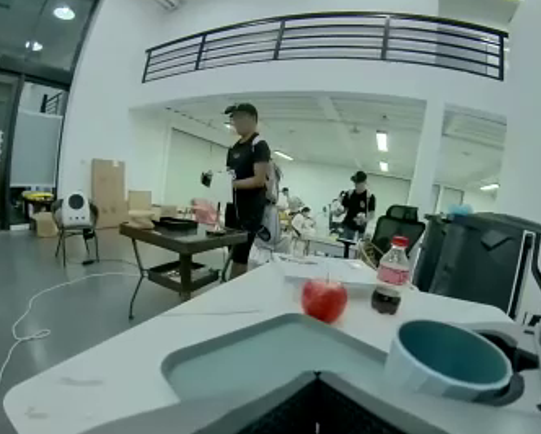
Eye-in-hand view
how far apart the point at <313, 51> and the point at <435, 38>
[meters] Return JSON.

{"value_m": 1.608}

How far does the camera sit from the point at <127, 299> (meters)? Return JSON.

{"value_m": 1.852}

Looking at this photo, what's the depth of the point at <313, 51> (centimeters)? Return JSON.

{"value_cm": 311.9}

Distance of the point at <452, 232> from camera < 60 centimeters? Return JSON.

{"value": false}

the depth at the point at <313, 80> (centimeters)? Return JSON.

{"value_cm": 296.2}

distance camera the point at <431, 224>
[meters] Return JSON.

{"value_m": 1.878}

